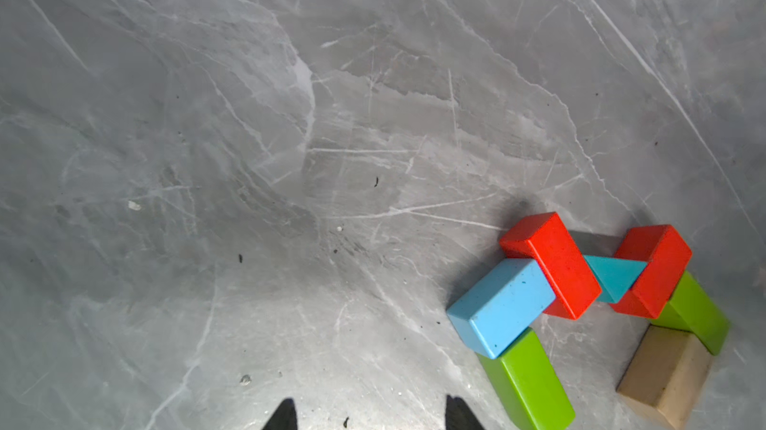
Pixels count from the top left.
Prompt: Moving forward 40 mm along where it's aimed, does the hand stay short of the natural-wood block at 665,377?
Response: yes

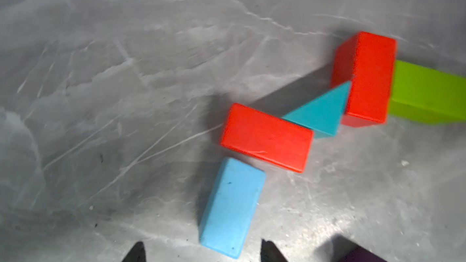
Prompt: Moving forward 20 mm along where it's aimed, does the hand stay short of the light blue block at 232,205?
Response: yes

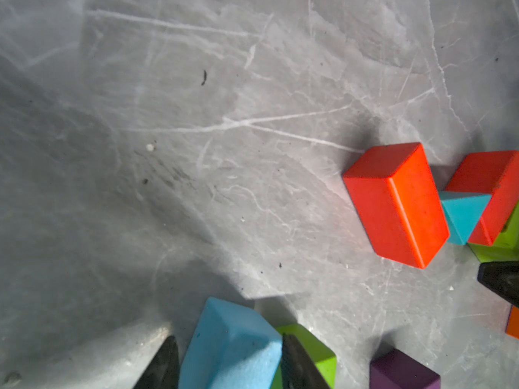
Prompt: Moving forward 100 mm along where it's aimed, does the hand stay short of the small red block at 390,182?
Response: no

